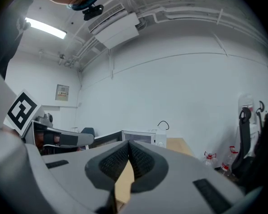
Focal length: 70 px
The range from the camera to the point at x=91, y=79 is 1.85 m.
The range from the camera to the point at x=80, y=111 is 2.01 m.
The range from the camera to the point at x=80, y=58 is 1.57 m.
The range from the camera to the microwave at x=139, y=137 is 0.62 m.
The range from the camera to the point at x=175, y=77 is 0.94 m.
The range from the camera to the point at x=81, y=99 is 2.00 m.
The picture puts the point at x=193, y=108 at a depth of 0.82 m.
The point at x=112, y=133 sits 0.55 m from the camera.
